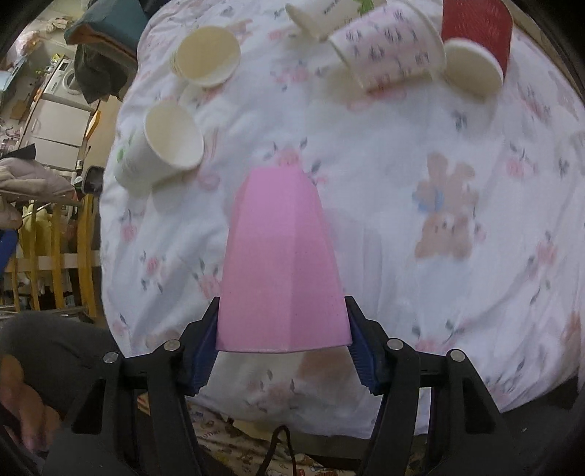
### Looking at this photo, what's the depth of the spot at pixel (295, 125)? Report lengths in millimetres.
Estimated at 162 mm.

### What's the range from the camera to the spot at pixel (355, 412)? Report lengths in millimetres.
I'd estimate 119 mm.

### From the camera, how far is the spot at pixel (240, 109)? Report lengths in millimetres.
Looks like 179 mm.

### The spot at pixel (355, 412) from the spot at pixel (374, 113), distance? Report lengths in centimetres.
About 21.6 cm apart.

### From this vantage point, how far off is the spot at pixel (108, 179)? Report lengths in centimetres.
About 21.2 cm from the camera.

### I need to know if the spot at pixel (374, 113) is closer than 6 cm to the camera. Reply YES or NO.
NO.

